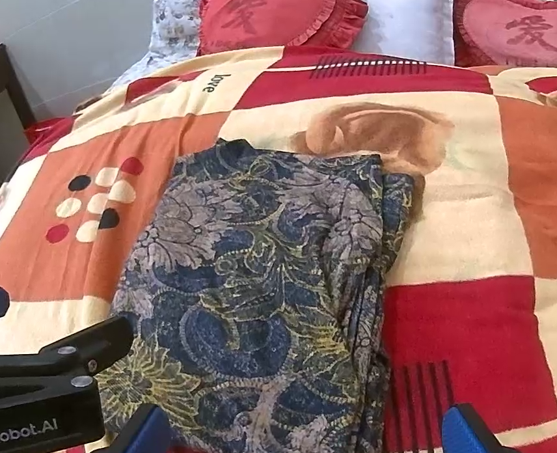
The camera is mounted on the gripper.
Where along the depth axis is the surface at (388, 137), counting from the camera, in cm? 37.9 centimeters
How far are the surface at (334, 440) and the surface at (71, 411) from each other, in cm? 15.2 centimeters
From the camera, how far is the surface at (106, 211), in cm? 41.1 centimeters
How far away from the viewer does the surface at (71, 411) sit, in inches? 3.8 inches
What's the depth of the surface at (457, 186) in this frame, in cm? 34.2 centimeters
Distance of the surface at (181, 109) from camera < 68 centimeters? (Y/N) Y
